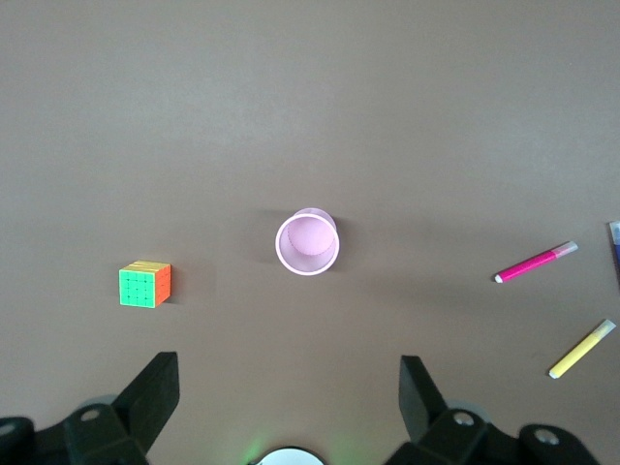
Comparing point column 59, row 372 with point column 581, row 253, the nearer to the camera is point column 581, row 253.
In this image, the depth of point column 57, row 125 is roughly 615 mm.
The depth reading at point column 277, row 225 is 624 mm.
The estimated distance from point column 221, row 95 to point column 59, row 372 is 596 mm.
